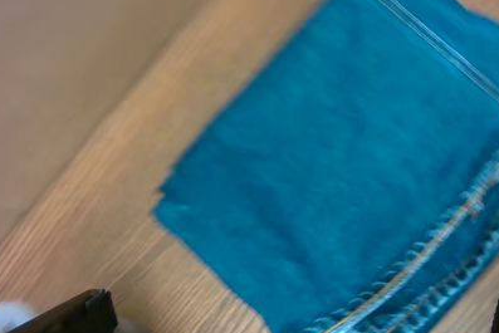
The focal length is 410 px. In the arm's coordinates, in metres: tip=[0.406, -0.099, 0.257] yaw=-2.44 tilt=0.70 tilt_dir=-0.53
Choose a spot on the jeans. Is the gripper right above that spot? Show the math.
Jeans: at (352, 190)
Going straight down, the gripper lands at: (384, 276)
Error right in the image ≈ -0.023 m
Error up in the image ≈ 0.065 m
Image right, in the arm's axes = (cos(yaw), sin(yaw)) = (cos(-2.44), sin(-2.44)) = (-0.764, -0.645)
Image up, in the arm's axes = (-sin(yaw), cos(yaw)) = (0.645, -0.764)
Move = error right · image right + error up · image up = -0.023 · (-0.764, -0.645) + 0.065 · (0.645, -0.764) = (0.059, -0.035) m
New position = tip + move = (0.406, -0.099) + (0.059, -0.035) = (0.465, -0.134) m
Length of the move = √(0.059² + (-0.035)²) = 0.069 m
Lined up (within 0.02 m)? 0.069 ≥ 0.02, so no
